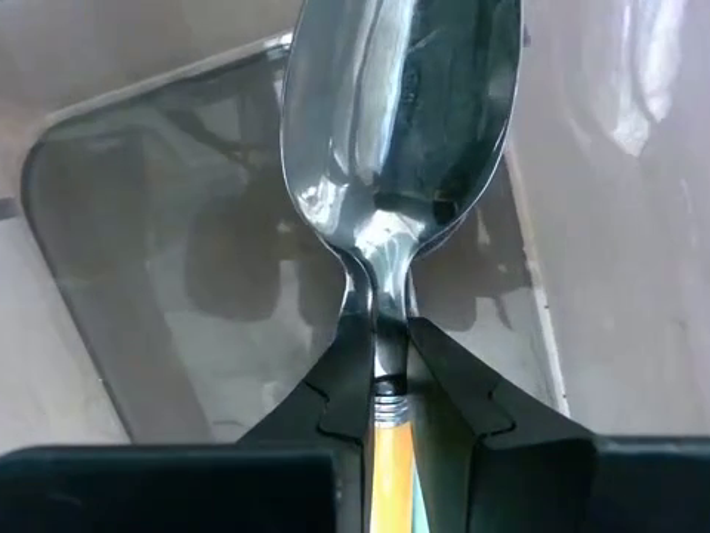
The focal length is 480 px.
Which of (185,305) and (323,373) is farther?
(185,305)

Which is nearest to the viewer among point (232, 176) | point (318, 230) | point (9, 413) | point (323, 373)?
point (323, 373)

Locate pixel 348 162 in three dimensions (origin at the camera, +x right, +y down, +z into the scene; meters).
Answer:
(-0.001, -0.021, 0.098)

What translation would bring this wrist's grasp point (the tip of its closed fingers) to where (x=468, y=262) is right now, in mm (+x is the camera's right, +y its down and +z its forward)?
(19, -19, 13)

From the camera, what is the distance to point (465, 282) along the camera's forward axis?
0.406 feet

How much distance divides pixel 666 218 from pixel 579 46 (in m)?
0.046

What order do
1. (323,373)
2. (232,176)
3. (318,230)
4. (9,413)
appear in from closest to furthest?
(323,373), (318,230), (232,176), (9,413)

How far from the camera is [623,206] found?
0.382ft

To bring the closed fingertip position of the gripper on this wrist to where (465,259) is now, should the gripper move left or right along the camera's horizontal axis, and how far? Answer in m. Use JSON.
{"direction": "right", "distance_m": 0.018}

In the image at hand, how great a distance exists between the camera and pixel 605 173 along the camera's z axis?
11.5 centimetres

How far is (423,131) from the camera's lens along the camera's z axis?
0.096 m

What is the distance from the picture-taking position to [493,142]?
96 mm

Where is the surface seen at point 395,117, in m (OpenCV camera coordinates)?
(0.008, -0.029, 0.095)

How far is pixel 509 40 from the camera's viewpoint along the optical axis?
92 mm

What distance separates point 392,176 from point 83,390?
0.109 meters

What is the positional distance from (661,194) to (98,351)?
0.152m

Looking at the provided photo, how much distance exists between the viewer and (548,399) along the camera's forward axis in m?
0.131

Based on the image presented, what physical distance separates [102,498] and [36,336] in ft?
0.397

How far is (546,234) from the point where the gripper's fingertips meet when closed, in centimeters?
4.7

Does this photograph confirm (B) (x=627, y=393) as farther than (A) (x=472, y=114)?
Yes

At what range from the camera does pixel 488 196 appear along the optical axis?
4.64 inches

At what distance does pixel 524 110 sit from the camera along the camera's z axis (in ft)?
0.368

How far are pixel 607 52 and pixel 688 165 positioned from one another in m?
0.033

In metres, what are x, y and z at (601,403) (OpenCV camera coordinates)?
(0.066, 0.037, 0.130)

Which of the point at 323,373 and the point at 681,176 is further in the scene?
the point at 681,176

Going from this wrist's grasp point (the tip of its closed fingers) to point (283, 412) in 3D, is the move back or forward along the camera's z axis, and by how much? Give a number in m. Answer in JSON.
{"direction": "back", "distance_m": 0.043}
